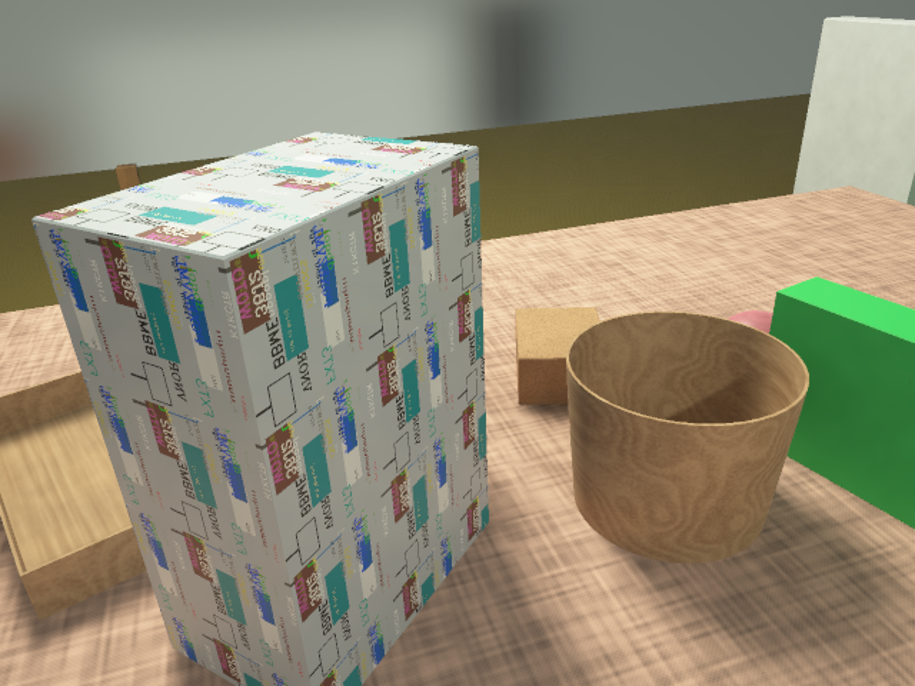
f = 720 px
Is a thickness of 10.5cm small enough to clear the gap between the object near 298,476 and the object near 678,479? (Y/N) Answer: N
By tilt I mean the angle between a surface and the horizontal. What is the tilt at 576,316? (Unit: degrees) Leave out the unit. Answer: 0
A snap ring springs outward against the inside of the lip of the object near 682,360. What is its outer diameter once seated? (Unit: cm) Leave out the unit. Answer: 12.6
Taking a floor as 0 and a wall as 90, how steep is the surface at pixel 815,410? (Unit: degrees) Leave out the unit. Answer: 90
